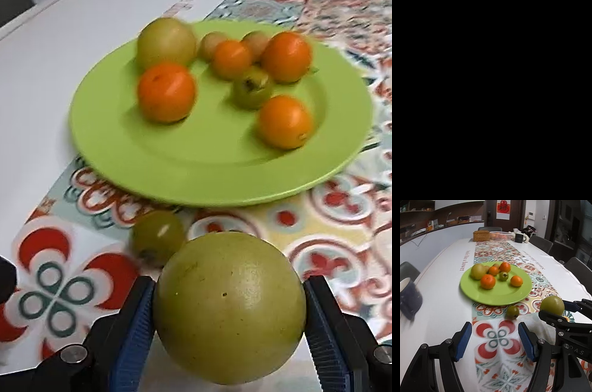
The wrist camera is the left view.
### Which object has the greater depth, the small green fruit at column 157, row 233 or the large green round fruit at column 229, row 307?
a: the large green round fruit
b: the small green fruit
b

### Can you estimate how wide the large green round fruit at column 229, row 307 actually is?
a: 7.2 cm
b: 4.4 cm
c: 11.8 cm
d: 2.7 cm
b

